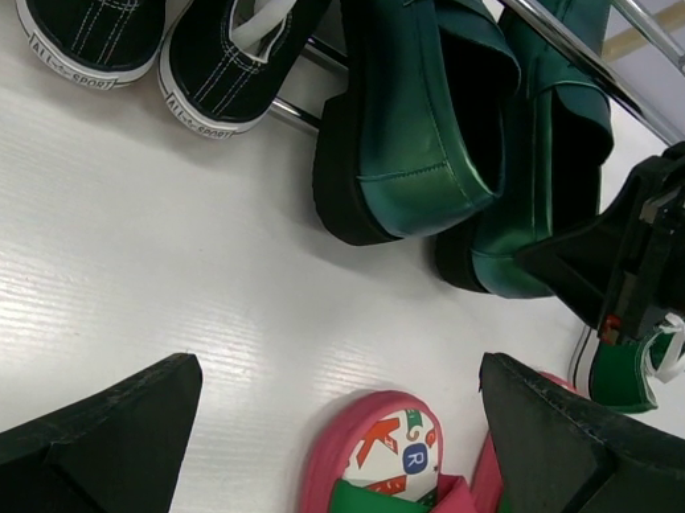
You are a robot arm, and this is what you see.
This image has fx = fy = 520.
Along the image's vertical axis, the chrome rod at pixel column 524, row 4 is displaced from the dark teal slip-on at pixel column 410, row 143 in this direction: up.
direction to move the dark teal slip-on at pixel column 410, row 143 to reach the black sneaker at pixel column 95, row 31, left or right: left
The side of the image the chrome rod at pixel column 524, row 4 must move toward to reach the black sneaker at pixel column 95, row 31 is the left.
